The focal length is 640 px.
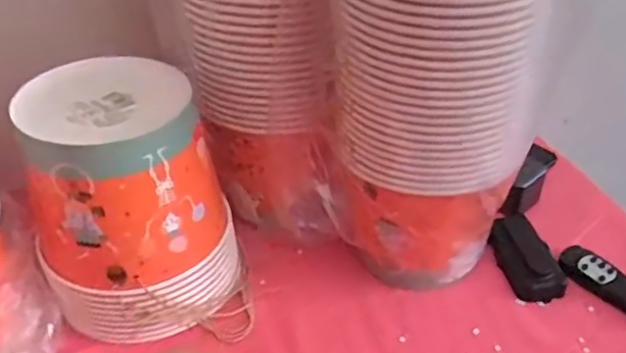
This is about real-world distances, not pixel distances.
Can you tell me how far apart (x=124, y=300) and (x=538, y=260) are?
1.268 ft

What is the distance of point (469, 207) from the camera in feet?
1.714

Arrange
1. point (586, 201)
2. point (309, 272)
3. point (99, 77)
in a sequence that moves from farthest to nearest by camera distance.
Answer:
point (586, 201) → point (309, 272) → point (99, 77)

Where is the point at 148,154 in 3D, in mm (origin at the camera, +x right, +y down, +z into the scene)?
(-119, -16, 487)

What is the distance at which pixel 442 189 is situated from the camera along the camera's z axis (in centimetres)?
51.1

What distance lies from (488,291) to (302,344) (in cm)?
18.9

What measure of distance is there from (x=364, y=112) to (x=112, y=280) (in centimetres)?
24.1

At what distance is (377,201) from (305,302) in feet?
0.411

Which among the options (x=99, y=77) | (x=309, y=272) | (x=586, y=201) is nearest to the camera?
(x=99, y=77)

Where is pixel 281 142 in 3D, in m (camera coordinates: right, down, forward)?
(-0.027, -0.030, 0.584)

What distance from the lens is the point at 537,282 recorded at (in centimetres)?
60.6

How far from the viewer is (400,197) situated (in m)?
0.537

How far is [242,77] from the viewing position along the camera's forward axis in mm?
555

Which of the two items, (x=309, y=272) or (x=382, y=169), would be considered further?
(x=309, y=272)

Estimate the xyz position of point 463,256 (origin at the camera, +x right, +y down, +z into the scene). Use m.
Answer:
(0.140, 0.075, 0.585)

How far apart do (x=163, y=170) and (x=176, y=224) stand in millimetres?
52

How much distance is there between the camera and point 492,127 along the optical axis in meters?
0.481

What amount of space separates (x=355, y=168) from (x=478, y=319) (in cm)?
18.5

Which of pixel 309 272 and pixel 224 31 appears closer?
pixel 224 31

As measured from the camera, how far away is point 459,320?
580 millimetres

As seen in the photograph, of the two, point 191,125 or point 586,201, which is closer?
point 191,125

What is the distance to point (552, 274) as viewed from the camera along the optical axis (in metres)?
0.604

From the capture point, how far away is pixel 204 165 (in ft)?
1.773
